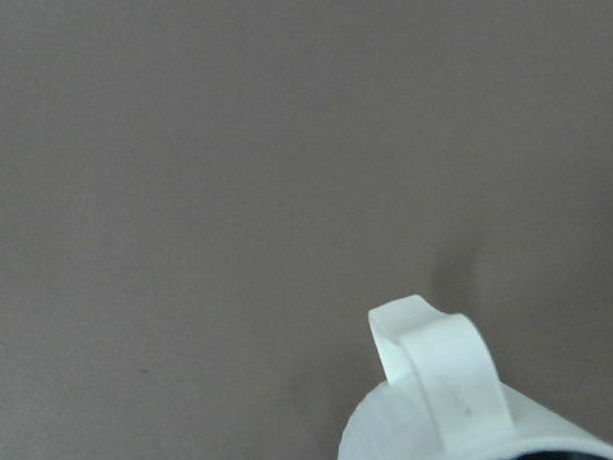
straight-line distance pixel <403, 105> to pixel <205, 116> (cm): 7.9
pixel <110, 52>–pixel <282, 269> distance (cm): 11.3
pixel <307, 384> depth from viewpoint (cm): 23.9
